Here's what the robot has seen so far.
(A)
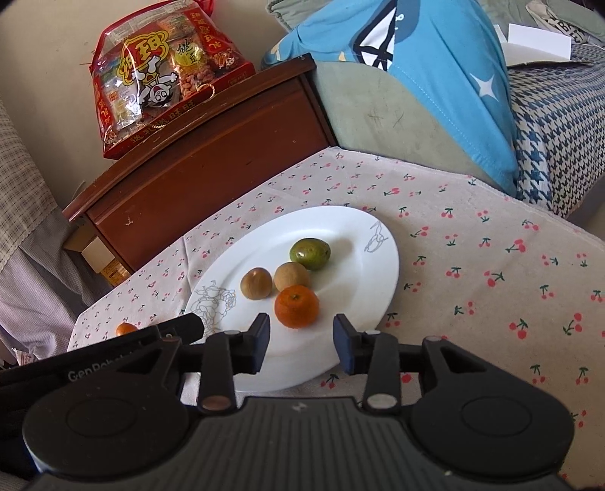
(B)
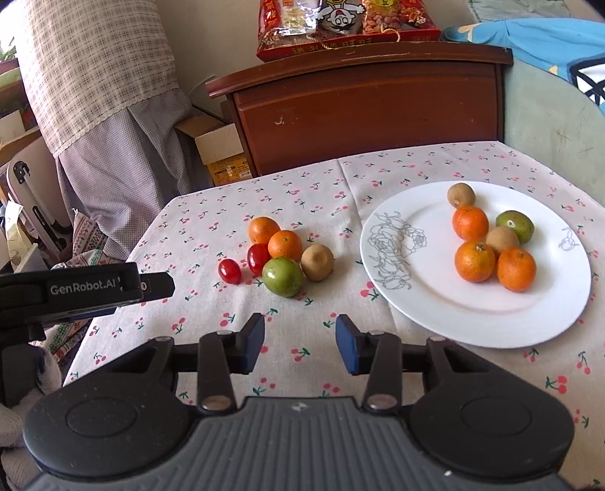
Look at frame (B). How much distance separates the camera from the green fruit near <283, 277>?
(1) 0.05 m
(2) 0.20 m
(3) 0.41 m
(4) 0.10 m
2
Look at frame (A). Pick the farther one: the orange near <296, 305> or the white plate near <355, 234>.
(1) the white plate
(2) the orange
1
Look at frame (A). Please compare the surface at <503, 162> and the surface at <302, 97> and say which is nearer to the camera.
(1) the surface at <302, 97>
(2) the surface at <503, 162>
2
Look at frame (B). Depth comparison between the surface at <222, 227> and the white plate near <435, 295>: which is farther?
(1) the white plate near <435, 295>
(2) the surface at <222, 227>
2
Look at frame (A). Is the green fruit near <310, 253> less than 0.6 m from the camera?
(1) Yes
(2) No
1
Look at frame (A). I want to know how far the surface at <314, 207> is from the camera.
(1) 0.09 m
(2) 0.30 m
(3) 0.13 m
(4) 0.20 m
2
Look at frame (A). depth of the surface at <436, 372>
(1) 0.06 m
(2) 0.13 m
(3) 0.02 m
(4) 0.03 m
1
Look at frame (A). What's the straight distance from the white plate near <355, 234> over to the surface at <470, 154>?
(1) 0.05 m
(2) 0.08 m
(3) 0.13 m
3
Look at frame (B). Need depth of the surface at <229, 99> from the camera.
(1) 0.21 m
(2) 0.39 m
2
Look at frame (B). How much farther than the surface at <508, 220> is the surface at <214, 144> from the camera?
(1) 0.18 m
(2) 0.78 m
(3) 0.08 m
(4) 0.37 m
4
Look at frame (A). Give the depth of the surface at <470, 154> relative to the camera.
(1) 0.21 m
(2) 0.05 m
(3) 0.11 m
1
